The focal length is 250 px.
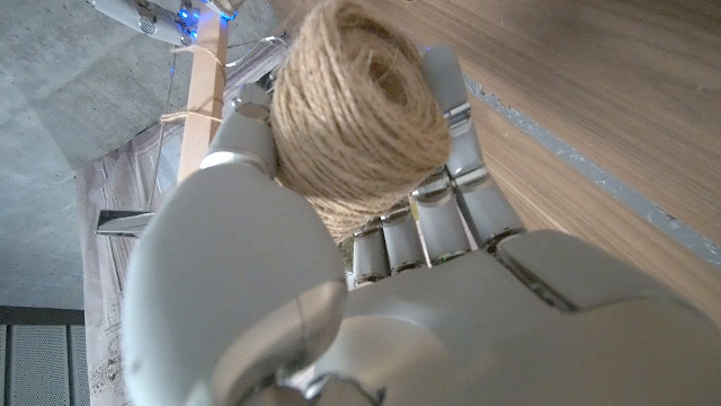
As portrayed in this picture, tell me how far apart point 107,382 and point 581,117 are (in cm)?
87.1

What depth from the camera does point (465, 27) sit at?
27.4 cm

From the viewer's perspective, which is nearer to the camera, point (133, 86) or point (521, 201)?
point (521, 201)

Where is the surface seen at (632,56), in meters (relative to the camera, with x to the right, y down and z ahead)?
(0.194, -0.098, 0.175)

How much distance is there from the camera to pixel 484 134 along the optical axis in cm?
34.2

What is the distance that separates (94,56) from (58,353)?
1210 mm

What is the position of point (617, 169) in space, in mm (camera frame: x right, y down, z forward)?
(236, -33, 225)

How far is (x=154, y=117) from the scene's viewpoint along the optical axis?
2.983 ft

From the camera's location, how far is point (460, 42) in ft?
0.956

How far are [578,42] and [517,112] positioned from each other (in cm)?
8.5

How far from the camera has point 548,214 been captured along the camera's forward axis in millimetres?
327

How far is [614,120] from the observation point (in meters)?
0.206

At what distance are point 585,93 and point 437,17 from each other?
176mm

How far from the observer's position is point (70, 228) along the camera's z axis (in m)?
0.996

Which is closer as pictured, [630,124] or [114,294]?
[630,124]

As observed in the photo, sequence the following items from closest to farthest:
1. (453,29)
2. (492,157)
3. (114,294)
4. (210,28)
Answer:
1. (210,28)
2. (453,29)
3. (492,157)
4. (114,294)

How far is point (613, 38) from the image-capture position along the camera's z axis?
17.8 centimetres
